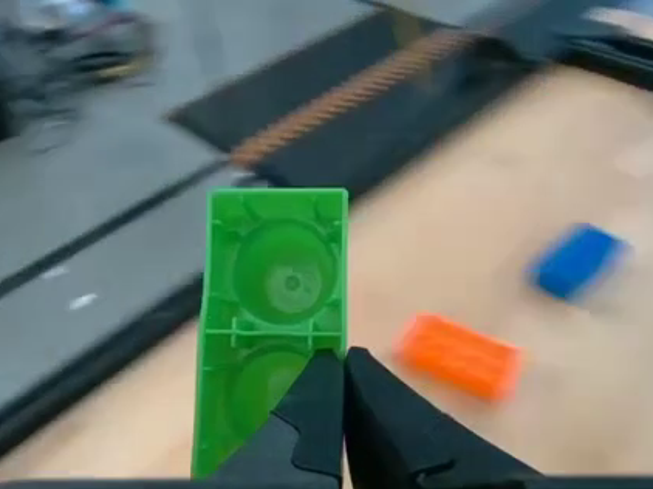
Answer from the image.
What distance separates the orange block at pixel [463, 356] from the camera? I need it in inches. ~12.1 inches
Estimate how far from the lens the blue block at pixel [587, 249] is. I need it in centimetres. ~35.8 centimetres
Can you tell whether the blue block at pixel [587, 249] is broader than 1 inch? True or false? true
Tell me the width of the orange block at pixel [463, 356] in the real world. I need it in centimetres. ~3.5 centimetres
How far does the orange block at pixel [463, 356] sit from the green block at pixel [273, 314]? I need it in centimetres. ~23.0 centimetres
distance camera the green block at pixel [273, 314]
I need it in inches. ~4.3 inches
